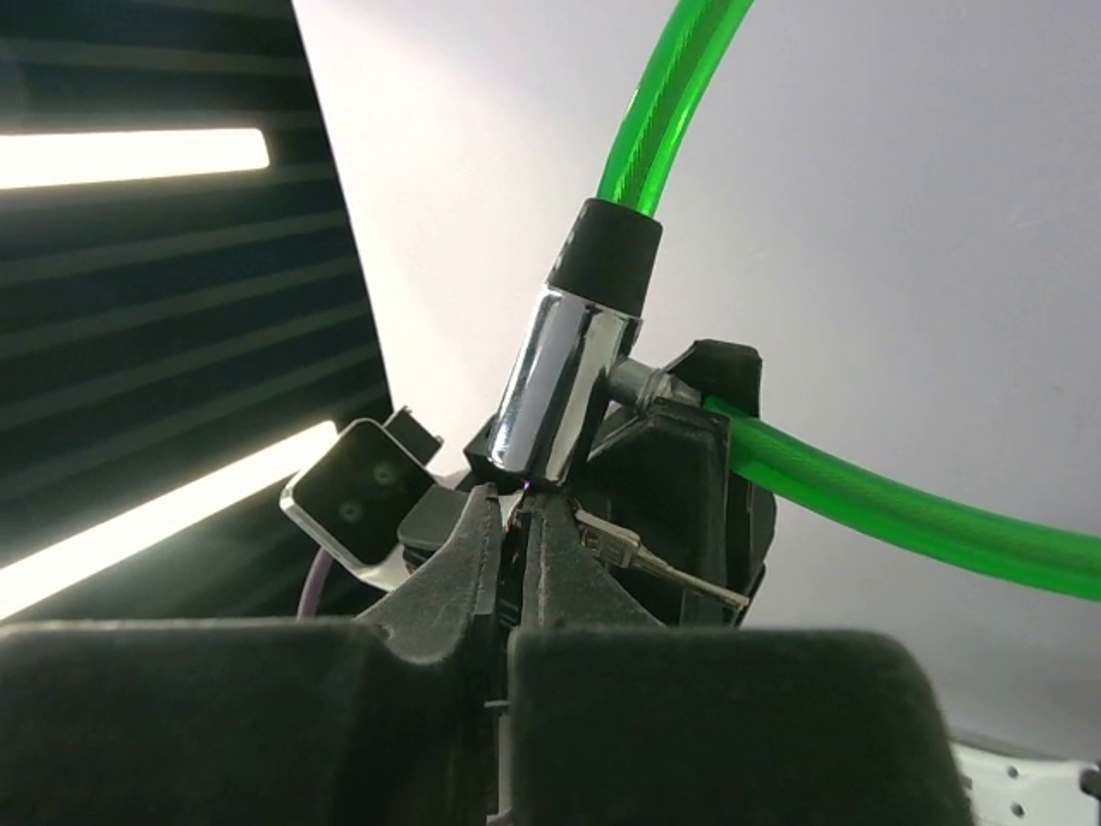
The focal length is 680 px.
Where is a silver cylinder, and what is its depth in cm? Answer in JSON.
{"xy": [553, 408], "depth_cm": 13.7}
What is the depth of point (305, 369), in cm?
194.1
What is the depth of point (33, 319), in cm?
139.1
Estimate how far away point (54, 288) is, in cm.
141.2
